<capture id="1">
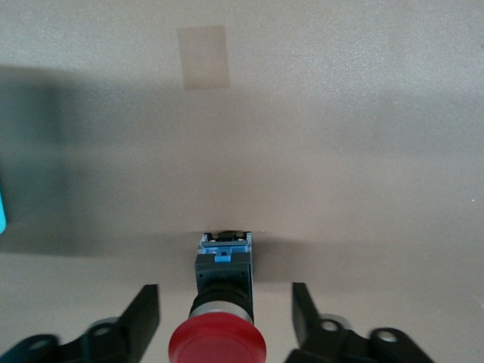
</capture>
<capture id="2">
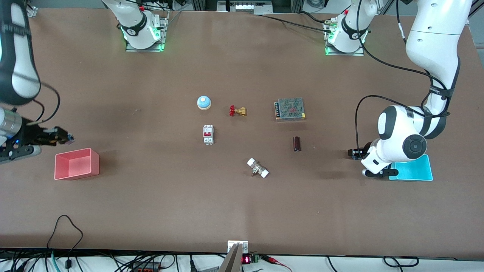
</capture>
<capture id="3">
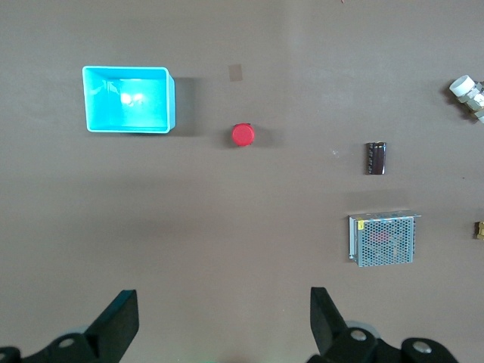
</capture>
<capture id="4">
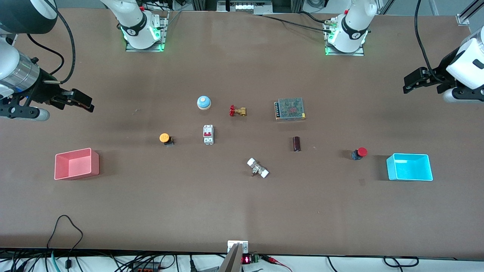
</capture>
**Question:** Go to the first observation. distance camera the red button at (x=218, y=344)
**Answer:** ~10.8 centimetres.

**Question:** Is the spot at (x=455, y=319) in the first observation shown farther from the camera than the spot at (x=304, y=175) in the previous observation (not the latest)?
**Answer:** Nope.

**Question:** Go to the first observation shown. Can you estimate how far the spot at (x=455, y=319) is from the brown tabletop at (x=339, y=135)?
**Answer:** ~15.6 centimetres.

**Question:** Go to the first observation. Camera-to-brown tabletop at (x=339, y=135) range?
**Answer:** ~16.2 centimetres.

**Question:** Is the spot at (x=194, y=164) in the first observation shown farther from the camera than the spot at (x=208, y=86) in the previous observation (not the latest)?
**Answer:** Nope.

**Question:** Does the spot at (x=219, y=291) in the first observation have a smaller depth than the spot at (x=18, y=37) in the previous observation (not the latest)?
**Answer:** Yep.

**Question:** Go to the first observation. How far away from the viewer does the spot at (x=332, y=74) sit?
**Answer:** ~15.2 centimetres.

